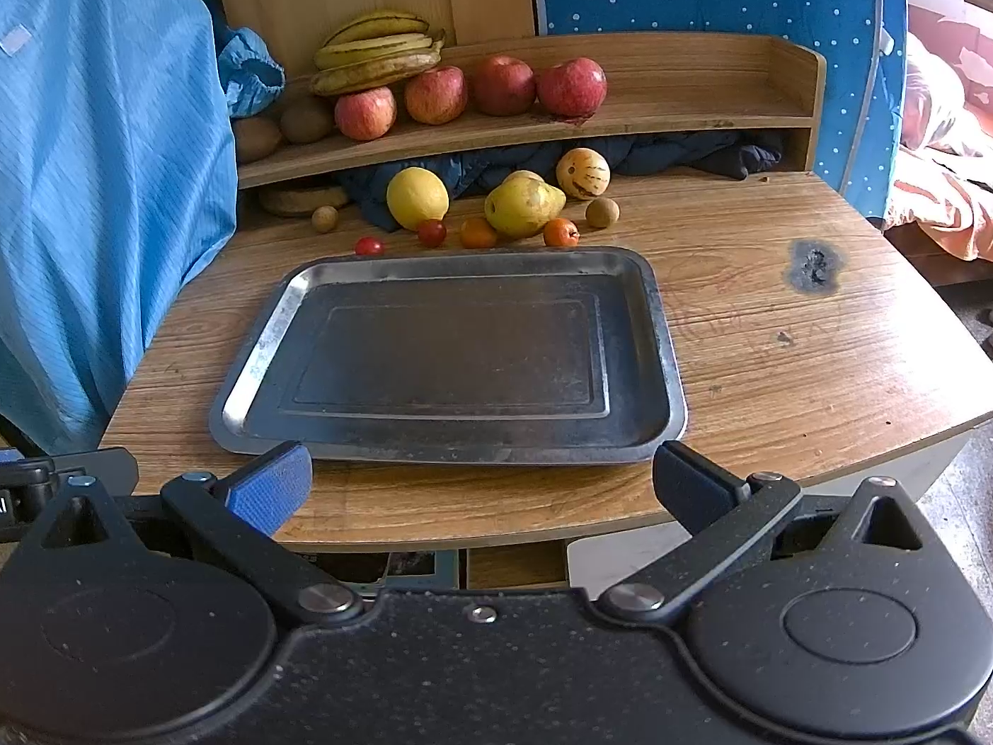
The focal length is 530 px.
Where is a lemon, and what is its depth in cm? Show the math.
Location: (416, 197)
Opposite edges: (388, 210), (444, 184)
Apparent span = sqrt((444 - 388)^2 + (210 - 184)^2) = 62 px
True span: about 5.5 cm
Distance from the camera = focal length * true span / apparent span = 530 * 5.5 / 62 = 47.0 cm
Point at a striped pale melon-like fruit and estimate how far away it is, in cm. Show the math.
Location: (582, 172)
Opposite edges: (555, 173), (610, 173)
Apparent span = 610 - 555 = 55 px
True span: about 5.2 cm
Distance from the camera = focal length * true span / apparent span = 530 * 5.2 / 55 = 50.1 cm
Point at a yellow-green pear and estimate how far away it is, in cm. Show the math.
Location: (523, 207)
Opposite edges: (495, 230), (547, 183)
Apparent span = sqrt((547 - 495)^2 + (230 - 183)^2) = 70 px
True span: about 5.8 cm
Distance from the camera = focal length * true span / apparent span = 530 * 5.8 / 70 = 43.9 cm
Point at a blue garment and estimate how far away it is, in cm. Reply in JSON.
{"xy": [52, 149], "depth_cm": 30.5}
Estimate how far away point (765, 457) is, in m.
0.263
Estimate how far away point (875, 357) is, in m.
0.298
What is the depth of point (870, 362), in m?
0.296
